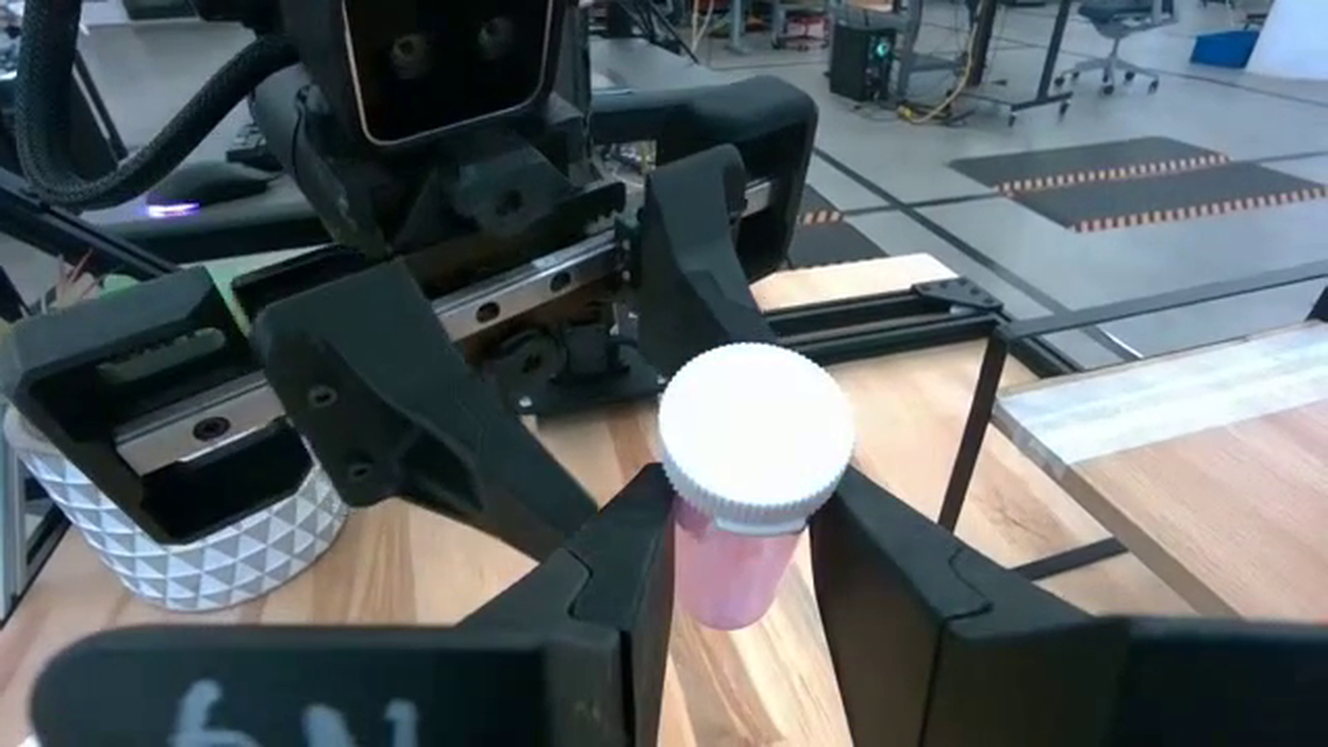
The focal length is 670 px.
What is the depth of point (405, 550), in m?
0.42
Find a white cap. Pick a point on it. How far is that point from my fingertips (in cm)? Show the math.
Where the fingertips would meet: pixel (737, 490), depth ≈ 10.9 cm
White cap: pixel (752, 482), depth ≈ 8.7 cm
Ahead = object depth − fingertip depth = 8.7 − 10.9 = -2.2 cm
Right of the fingertips ≈ 0.0 cm
Down from the fingertips ≈ -0.5 cm
Straight-line distance = √(ahead² + right² + down²) = √((-2.2)² + 0.0² + (-0.5)²) = 2.3 cm
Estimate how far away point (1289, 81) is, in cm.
449.1
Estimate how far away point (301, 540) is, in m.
0.40
